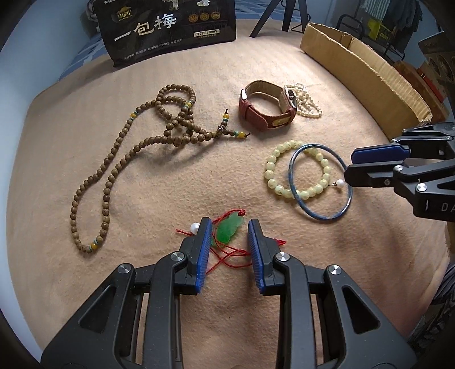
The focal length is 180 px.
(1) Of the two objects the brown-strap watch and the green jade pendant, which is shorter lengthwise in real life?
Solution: The green jade pendant
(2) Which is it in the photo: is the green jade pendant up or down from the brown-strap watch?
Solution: Down
